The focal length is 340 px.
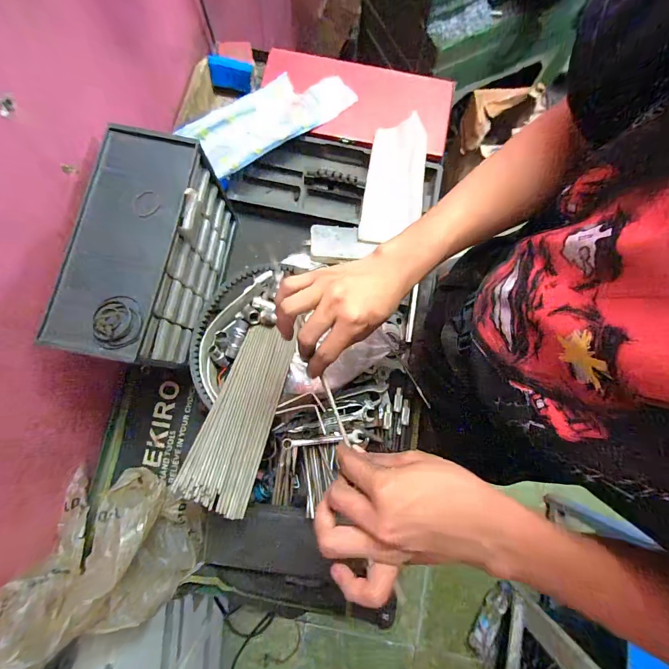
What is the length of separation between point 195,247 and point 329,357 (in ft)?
1.007

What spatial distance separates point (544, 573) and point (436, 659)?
4.494 feet

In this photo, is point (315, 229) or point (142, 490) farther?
point (315, 229)

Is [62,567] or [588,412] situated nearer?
[588,412]

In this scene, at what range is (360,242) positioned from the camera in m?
0.610

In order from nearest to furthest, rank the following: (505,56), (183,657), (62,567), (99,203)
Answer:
(99,203), (62,567), (183,657), (505,56)

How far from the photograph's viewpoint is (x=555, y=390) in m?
0.291

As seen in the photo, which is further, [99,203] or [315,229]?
[315,229]

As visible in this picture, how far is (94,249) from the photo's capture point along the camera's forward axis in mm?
415

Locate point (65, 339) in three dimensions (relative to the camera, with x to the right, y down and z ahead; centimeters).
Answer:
(-31.3, 0.6, 39.5)

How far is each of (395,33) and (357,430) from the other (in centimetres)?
122.5

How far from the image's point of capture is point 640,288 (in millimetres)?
218

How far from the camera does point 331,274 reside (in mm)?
334

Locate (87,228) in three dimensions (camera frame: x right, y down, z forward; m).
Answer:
(-0.305, -0.131, 0.419)

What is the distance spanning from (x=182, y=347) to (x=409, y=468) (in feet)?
1.311

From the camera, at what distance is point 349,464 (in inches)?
11.29

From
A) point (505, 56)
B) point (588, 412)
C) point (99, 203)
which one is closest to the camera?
point (588, 412)

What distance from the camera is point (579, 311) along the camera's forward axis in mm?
262

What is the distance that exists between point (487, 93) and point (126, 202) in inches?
43.94

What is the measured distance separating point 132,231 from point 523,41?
1.309 meters

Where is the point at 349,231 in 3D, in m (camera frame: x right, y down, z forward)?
(0.026, -0.186, 0.614)

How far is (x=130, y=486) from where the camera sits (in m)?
0.506

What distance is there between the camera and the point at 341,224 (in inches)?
24.55
